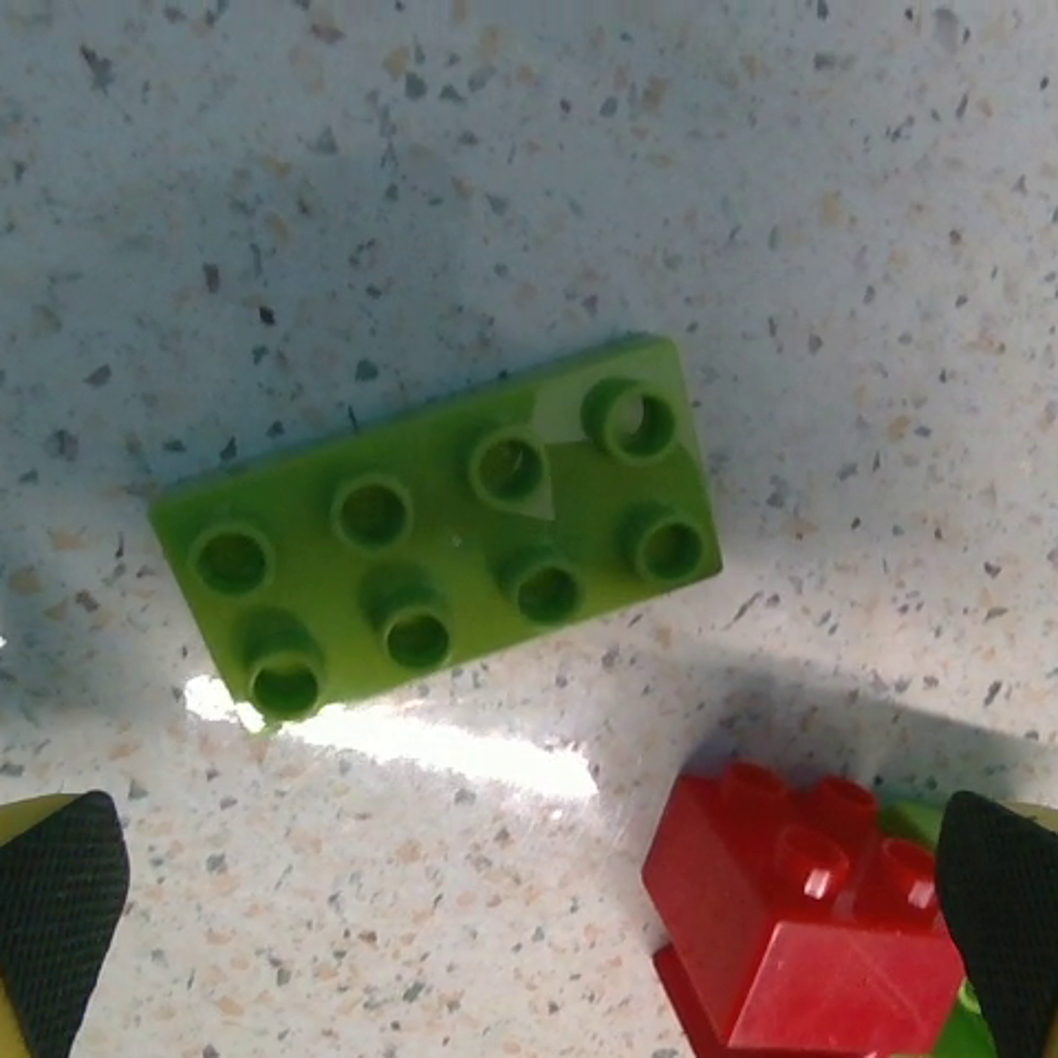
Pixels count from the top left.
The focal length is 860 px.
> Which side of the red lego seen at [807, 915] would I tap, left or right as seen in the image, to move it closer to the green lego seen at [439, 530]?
right
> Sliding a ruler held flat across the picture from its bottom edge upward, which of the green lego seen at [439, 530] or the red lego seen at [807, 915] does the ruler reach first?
the red lego
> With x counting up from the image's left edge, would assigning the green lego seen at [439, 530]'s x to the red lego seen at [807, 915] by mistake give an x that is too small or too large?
too small
